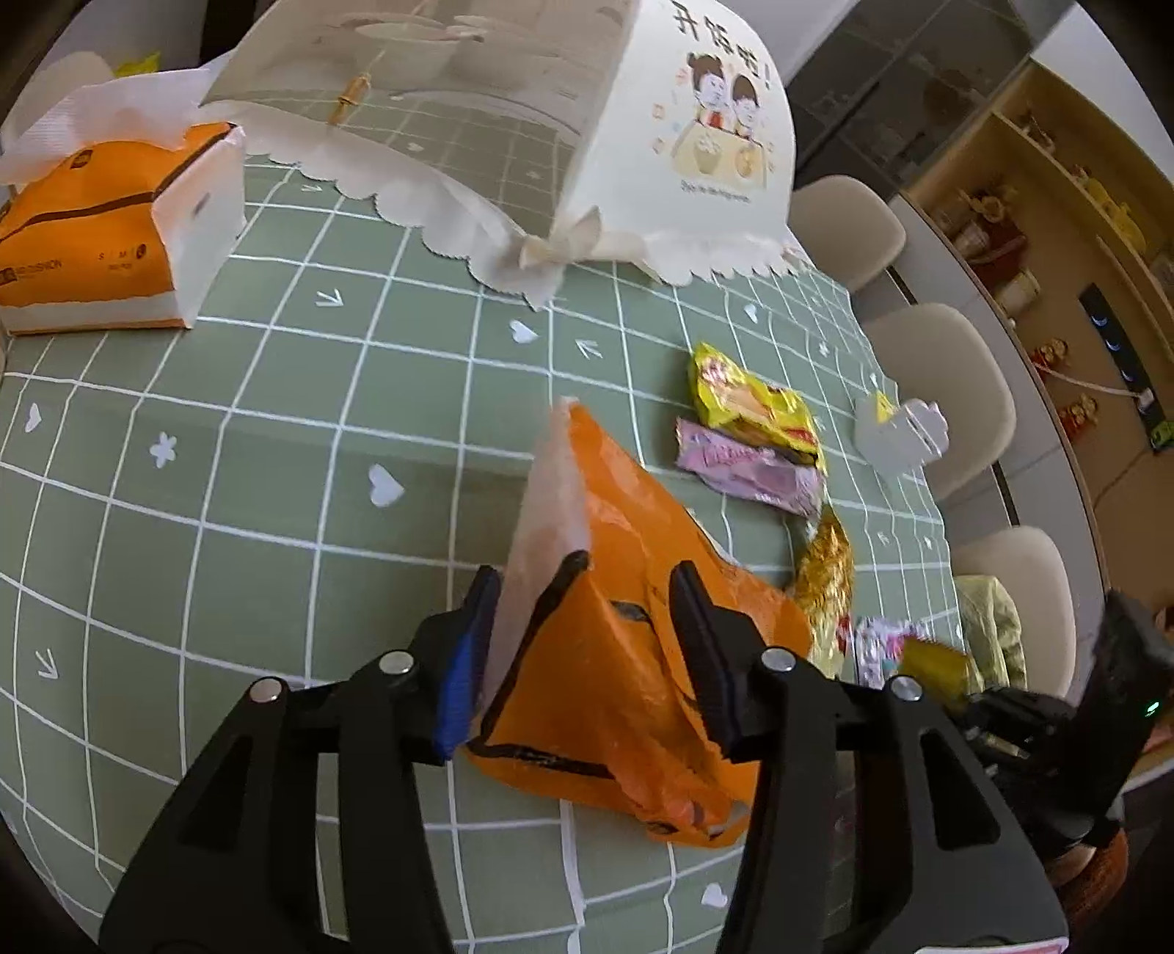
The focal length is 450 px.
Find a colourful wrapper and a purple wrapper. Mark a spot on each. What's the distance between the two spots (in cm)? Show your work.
Colourful wrapper: pixel (739, 415), depth ≈ 22.7 cm
Purple wrapper: pixel (743, 472), depth ≈ 22.5 cm
Difference in the image plane ≈ 3.0 cm
Depth difference = 22.7 − 22.5 = 0.2 cm
Straight-line distance = √(difference in the image plane² + depth difference²) = √(3.0² + 0.2²) = 3.0 cm
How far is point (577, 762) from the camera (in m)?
0.101
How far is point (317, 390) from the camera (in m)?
0.162
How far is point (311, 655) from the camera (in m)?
0.122
